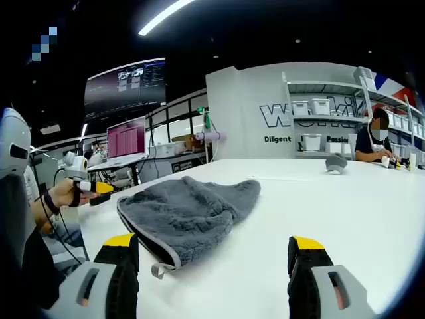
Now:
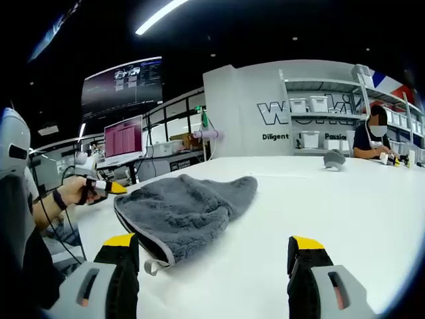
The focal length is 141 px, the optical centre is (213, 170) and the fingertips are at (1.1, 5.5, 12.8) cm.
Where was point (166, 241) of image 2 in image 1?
[172, 244]
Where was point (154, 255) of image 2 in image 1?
[159, 258]
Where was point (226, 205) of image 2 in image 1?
[230, 209]
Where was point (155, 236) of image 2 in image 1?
[160, 240]
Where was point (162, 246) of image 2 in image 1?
[168, 249]
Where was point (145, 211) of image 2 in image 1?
[148, 213]
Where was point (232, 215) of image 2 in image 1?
[236, 219]
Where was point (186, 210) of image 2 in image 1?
[191, 213]
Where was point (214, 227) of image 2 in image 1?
[219, 231]
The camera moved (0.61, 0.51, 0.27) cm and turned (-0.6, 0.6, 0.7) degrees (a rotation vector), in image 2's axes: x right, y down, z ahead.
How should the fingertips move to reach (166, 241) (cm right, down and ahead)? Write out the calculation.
Match in image 1: (172, 244)
Lens distortion: too large to triangulate
Depth ≈ 15.0 cm
Right of the camera ≈ -5.8 cm
Down from the camera ≈ 8.6 cm
From the fingertips = (right, down, depth) - fingertips = (-5.8, 8.6, 15.0) - (1.1, 5.5, 12.8) = (-6.9, 3.1, 2.2) cm
Between the fingers? no
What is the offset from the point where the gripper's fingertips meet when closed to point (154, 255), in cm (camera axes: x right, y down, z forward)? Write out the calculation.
Match in image 1: (159, 258)
Lens distortion: too large to triangulate
Depth ≈ 16.1 cm
Right of the camera ≈ -8.5 cm
Down from the camera ≈ 12.1 cm
From the fingertips = (right, down, depth) - fingertips = (-8.5, 12.1, 16.1) - (1.1, 5.5, 12.8) = (-9.6, 6.6, 3.3) cm
Between the fingers? no
